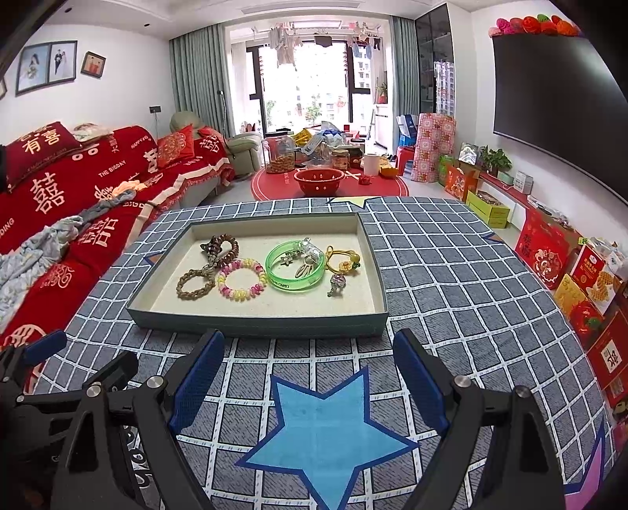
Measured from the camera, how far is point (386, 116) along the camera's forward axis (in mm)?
3266

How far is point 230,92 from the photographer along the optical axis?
8.311 ft

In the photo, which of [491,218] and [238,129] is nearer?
[491,218]

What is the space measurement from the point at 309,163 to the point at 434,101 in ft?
7.697

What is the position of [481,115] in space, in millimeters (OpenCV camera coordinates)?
(1834, -1610, 1665)

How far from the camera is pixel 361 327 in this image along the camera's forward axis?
21.4 cm

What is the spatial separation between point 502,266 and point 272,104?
478.3 cm

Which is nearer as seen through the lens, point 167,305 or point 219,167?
point 167,305

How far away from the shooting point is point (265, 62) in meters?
3.199

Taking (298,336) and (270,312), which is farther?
(270,312)

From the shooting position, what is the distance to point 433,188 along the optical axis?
2127 mm

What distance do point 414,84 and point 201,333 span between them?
12.003 feet

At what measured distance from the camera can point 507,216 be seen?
138.6cm

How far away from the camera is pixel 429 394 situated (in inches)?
2.70

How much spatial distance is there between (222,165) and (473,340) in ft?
7.489

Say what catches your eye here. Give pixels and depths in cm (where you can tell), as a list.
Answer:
- grey-green tray [255,325]: 21.5 cm
- brown braided bracelet [195,281]
- pink-yellow bead bracelet [241,281]
- blue star [325,432]: 15.5 cm
- black clip [209,248]: 34.1 cm
- green bangle [295,272]

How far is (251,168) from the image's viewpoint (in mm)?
2409

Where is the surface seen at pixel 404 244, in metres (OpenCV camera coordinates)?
(0.151, -0.037, 0.353)
